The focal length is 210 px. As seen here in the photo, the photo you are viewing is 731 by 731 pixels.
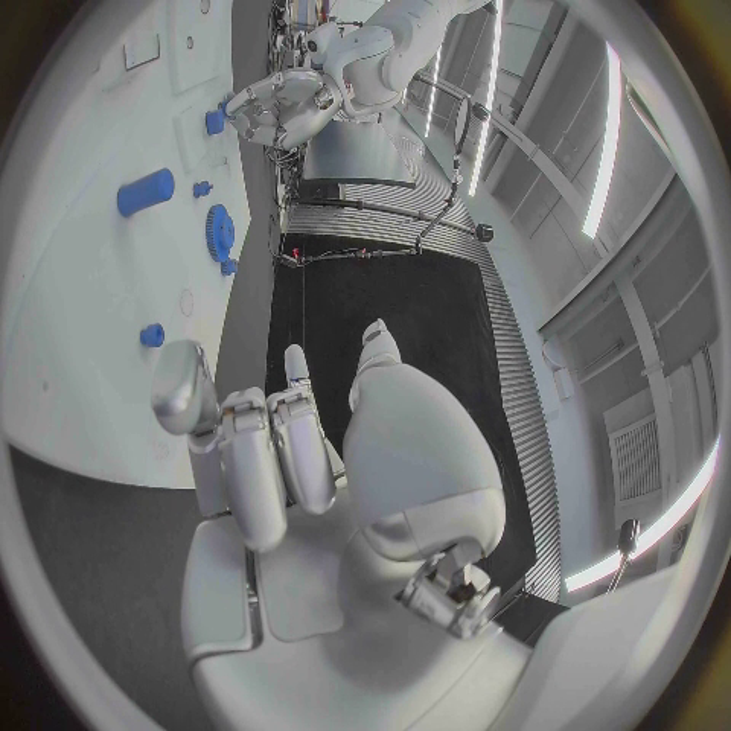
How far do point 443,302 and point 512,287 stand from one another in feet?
3.618

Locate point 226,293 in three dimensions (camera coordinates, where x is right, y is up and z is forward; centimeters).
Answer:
(-20.9, 9.1, 27.7)

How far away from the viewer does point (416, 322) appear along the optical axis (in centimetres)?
107.0

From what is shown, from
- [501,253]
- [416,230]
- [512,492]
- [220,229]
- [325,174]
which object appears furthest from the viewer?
[501,253]

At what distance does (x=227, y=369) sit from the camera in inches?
11.69

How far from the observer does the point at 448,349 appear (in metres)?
1.071

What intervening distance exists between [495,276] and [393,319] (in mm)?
1188

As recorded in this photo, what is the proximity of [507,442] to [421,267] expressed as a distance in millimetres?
1021

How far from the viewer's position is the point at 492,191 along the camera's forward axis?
7.681ft

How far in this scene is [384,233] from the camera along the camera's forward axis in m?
1.218

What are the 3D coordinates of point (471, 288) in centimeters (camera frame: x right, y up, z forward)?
(77.7, 42.3, 125.4)

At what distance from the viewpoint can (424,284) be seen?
1.157 metres

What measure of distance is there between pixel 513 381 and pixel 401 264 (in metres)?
1.001

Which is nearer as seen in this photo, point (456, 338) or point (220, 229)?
point (220, 229)

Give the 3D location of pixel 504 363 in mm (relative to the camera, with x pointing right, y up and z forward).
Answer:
(1009, 11, 1207)

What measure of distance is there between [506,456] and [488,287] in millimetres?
1031

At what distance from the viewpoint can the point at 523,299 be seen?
1578 mm

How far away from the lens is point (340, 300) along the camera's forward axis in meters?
1.018

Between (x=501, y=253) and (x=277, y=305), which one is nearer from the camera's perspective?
(x=277, y=305)

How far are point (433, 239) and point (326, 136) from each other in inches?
39.34

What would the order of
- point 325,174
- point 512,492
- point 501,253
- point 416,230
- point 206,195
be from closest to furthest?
point 206,195
point 325,174
point 512,492
point 416,230
point 501,253

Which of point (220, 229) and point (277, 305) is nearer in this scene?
point (220, 229)

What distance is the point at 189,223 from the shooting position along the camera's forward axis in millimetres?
151
